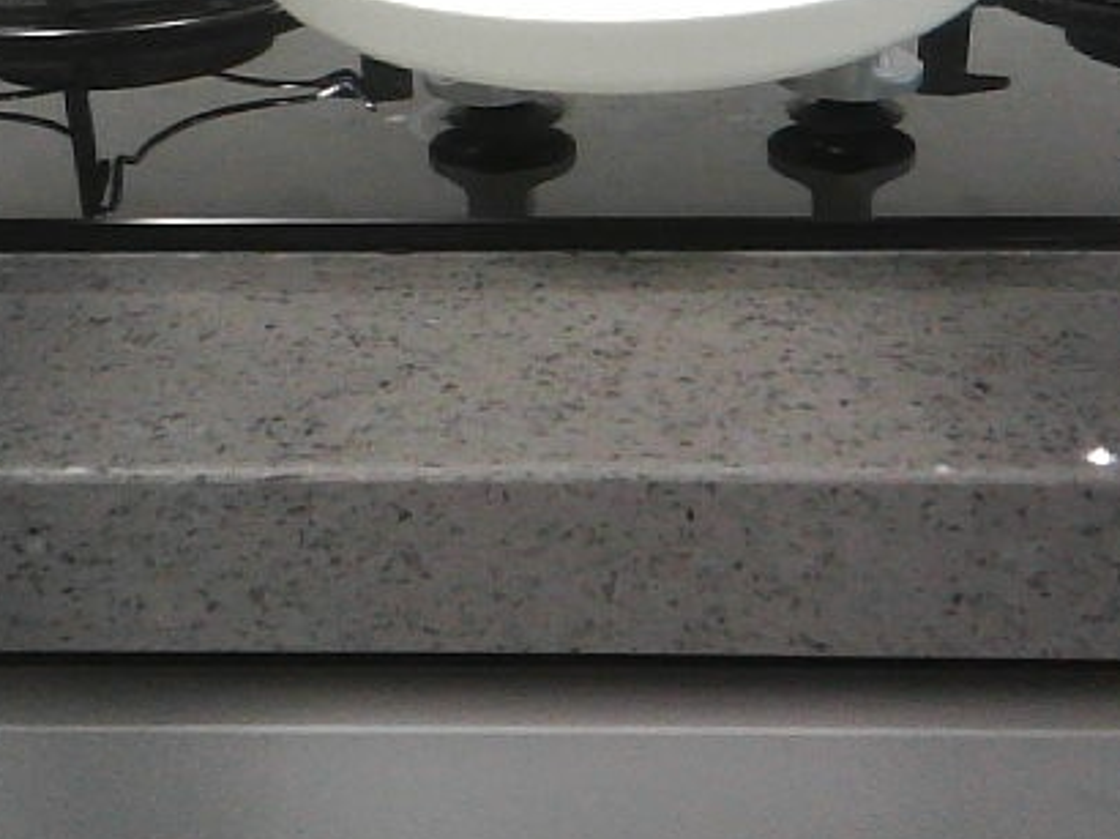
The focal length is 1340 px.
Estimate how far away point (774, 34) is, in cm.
23.3
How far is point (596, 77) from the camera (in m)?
0.236
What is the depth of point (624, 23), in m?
0.226
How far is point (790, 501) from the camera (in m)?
0.232
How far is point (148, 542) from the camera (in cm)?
23.8
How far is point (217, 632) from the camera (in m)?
0.245
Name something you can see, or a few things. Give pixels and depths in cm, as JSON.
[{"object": "black glass gas cooktop", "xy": [1064, 162], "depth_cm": 48.6}]
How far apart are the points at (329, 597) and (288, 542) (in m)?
0.013
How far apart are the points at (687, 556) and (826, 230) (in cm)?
9.9
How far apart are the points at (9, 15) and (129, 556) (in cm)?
27.9
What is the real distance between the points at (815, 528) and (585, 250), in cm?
10.0
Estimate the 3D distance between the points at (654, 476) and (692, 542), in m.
0.014
